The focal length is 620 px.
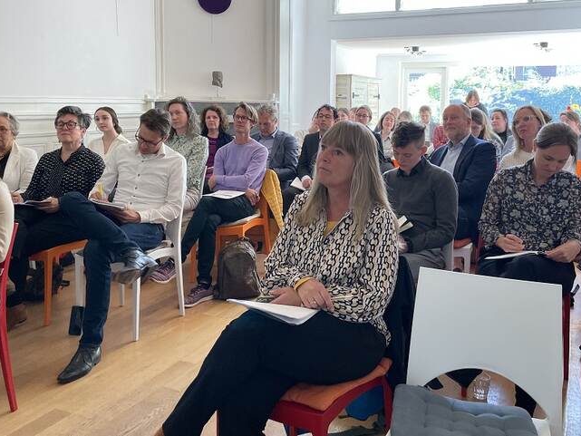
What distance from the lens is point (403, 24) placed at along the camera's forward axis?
9229mm

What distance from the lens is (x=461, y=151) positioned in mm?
3978

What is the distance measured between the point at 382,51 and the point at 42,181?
8.68m

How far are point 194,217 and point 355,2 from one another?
640 centimetres

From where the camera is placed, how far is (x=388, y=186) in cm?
338

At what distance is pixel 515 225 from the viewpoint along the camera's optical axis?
10.00 feet

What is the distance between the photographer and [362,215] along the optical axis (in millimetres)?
2068

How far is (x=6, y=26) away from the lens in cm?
524

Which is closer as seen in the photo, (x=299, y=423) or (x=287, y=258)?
(x=299, y=423)

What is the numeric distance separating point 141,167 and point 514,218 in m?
2.23

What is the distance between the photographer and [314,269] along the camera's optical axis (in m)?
2.14

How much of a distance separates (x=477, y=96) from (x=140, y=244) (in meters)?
6.22

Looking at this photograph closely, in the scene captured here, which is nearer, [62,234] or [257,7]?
[62,234]

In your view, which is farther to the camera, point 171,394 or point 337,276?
point 171,394

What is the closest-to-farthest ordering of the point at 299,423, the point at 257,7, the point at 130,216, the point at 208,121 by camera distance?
the point at 299,423 → the point at 130,216 → the point at 208,121 → the point at 257,7

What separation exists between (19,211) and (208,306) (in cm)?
131

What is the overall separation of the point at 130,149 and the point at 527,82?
10.4 meters

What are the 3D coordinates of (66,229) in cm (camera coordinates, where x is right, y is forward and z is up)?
(-134, 378, -7)

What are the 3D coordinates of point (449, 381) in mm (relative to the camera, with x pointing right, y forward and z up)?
(768, 3007, -790)

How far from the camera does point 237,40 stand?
8.27m

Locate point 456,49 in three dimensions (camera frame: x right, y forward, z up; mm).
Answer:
(3019, 11294, 3069)

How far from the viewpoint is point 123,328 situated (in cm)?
373

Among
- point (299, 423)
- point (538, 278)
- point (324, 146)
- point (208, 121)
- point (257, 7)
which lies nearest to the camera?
point (299, 423)
